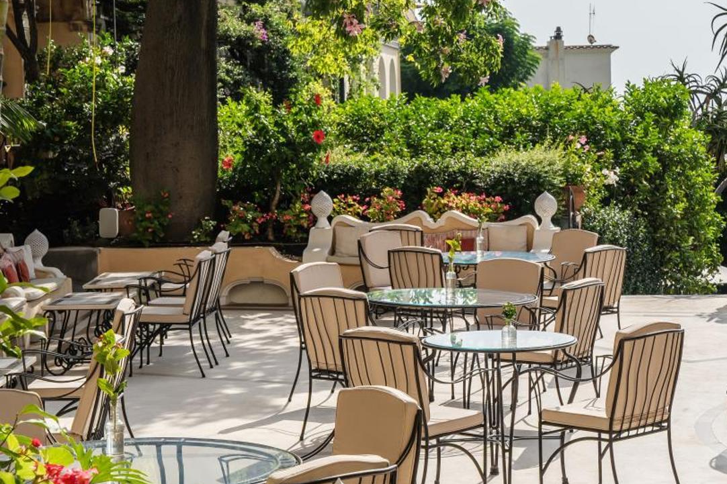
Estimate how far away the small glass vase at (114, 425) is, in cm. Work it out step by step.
Edge pixels: (117, 398), (117, 460)
Real size ≈ 20.4 cm
Apparent size = 460 − 398 = 62 px
Focal length ≈ 1260 px
Distance from the camera = focal length × real size / apparent size = 1260 × 20.4 / 62 = 414.6 cm
